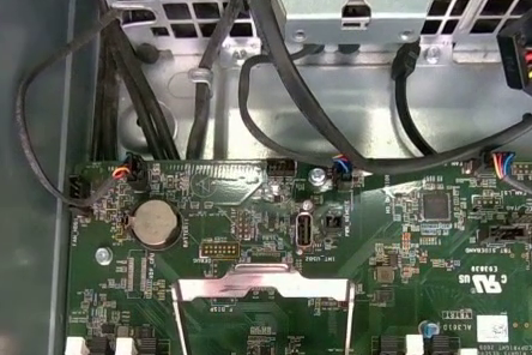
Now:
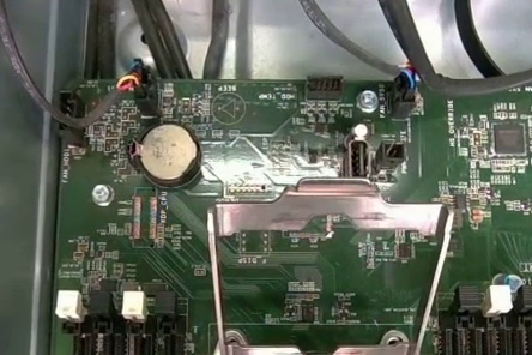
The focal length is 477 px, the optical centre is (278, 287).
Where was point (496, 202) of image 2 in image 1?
[424, 260]
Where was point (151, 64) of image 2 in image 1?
[144, 143]
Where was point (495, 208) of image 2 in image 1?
[423, 265]
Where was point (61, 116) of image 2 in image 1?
[70, 200]
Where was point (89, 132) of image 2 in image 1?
[93, 205]
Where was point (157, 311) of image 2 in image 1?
[143, 353]
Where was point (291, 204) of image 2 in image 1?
[233, 279]
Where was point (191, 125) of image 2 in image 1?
[173, 198]
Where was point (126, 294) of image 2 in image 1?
[118, 340]
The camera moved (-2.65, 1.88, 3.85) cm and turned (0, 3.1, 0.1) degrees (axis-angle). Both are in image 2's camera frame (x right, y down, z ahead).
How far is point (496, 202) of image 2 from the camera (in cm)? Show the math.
Match in image 1: (424, 260)
Lens distortion: small
With the camera's turn undone = (424, 260) rotated by (0, -3.1, -0.1) degrees = (396, 260)
Parallax in x = 396 − 496 = -100 px
Pixels from centre = 396 − 278 = 118 px
Depth = (focal length × move right − pixels from centre × move ahead) ÷ parallax = (477 × (-2.65) − 118 × 3.85) ÷ (-100) = (-1264.05 − 454.3) ÷ (-100) = -1718.35 ÷ (-100) = 17.2 cm
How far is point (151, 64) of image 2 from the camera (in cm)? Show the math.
Match in image 1: (144, 143)
Lens distortion: small
With the camera's turn undone = (144, 143) rotated by (0, -3.1, -0.1) degrees = (115, 141)
Parallax in y = 141 − 64 = 77 px
Pixels from centre = 141 − 287 = -146 px
Depth = (focal length × move down − pixels from centre × move ahead) ÷ parallax = (477 × 1.88 − (-146) × 3.85) ÷ 77 = (896.76 − (-562.1)) ÷ 77 = 1458.86 ÷ 77 = 18.9 cm
